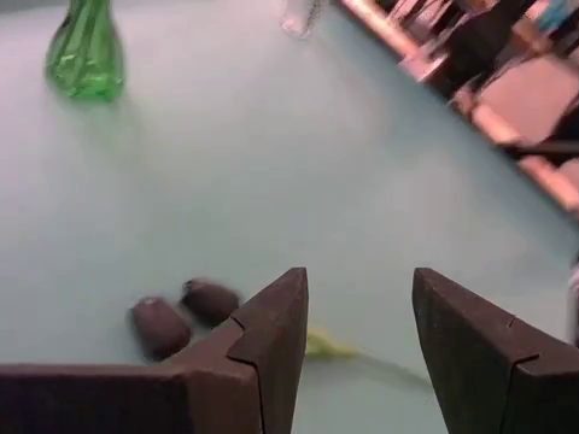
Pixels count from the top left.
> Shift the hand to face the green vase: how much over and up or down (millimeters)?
224 millimeters to the left and 71 millimeters up in the gripper's frame.
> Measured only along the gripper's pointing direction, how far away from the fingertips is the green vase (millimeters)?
Around 265 millimeters to go.
